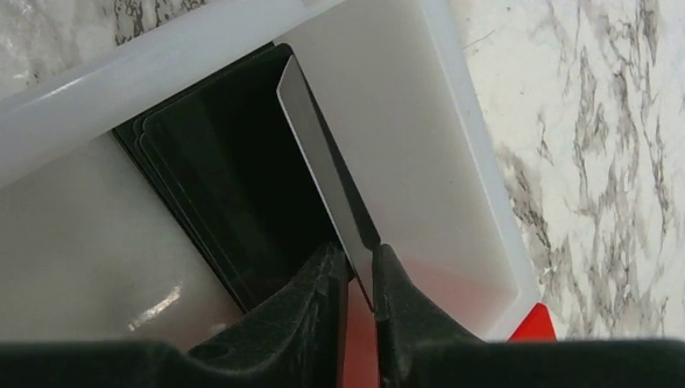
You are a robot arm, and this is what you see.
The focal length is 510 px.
Question: Which is more close to camera, the surface at (46, 49) or the surface at (488, 126)?
Answer: The surface at (46, 49) is closer to the camera.

Question: How far is the surface at (606, 326) from where the picture was taken?
Answer: Depth: 35.9 cm.

Question: At what distance from the camera does the surface at (638, 150) appear?
Answer: 35.4 cm, roughly.

Question: Estimate the true distance between the surface at (638, 150) and the surface at (606, 326).
Answer: About 13.1 cm apart.

Question: How far back from the lens is the surface at (84, 1)?
Answer: I'd estimate 14.7 cm.

